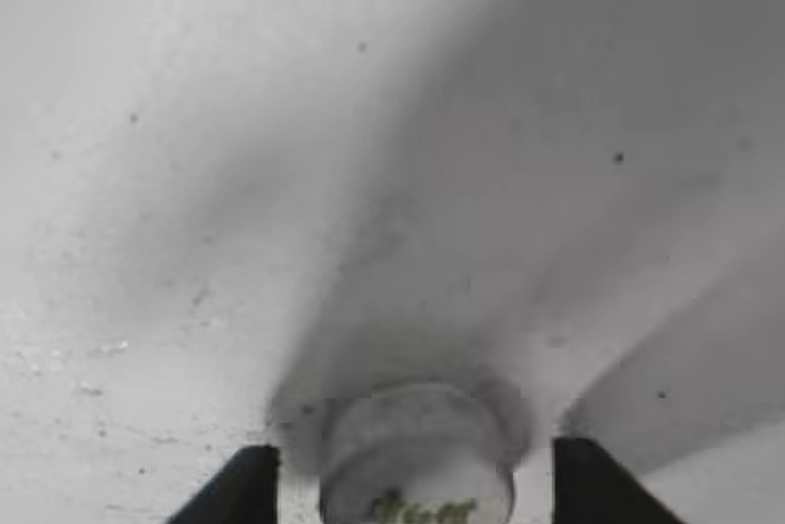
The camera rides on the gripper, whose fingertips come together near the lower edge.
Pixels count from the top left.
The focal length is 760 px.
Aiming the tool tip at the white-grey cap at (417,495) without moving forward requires 0.0 cm left and 1.2 cm up.
